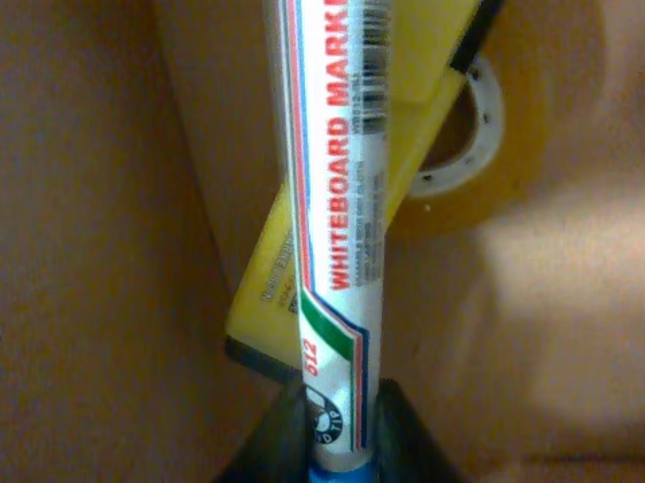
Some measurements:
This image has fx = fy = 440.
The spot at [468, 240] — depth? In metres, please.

Depth: 0.125 metres.

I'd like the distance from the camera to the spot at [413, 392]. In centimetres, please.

It's about 14.5 centimetres away.

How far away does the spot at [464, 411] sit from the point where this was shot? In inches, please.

Close to 5.7 inches.

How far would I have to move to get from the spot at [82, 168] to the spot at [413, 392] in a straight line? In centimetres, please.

Approximately 11.7 centimetres.

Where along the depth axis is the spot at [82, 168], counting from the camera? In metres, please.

Estimated at 0.092 metres.

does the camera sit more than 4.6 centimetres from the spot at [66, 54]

Yes.

